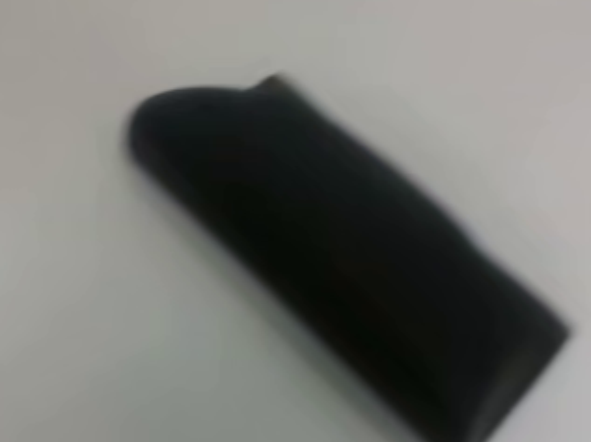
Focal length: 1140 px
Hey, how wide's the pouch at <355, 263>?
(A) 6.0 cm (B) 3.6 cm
A

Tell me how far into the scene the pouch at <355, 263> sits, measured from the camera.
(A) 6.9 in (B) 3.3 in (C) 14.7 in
C

